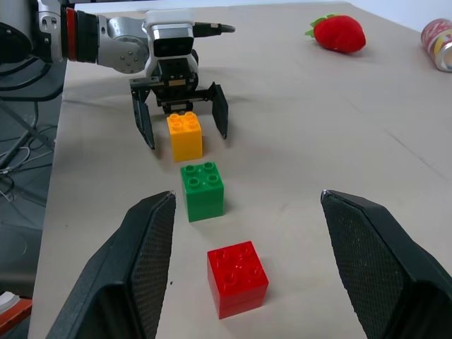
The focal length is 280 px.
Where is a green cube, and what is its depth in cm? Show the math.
Pixel: (201, 179)
Endpoints: (199, 164), (208, 217)
Size in pixels = √((208 − 199)² + (217 − 164)²) = 54 px
Physical size ≈ 4.6 cm
Distance = focal length × physical size ÷ size in pixels = 280 × 4.6 ÷ 54 = 23.9 cm
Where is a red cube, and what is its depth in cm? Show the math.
Pixel: (236, 275)
Endpoints: (228, 246), (246, 310)
Size in pixels = √((246 − 228)² + (310 − 246)²) = 66 px
Physical size ≈ 4.4 cm
Distance = focal length × physical size ÷ size in pixels = 280 × 4.4 ÷ 66 = 18.7 cm
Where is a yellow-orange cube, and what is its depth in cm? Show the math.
Pixel: (184, 127)
Endpoints: (182, 115), (189, 158)
Size in pixels = √((189 − 182)² + (158 − 115)²) = 44 px
Physical size ≈ 4.7 cm
Distance = focal length × physical size ÷ size in pixels = 280 × 4.7 ÷ 44 = 29.9 cm
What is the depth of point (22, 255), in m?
0.347
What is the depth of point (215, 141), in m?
0.321
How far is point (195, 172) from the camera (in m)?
0.233
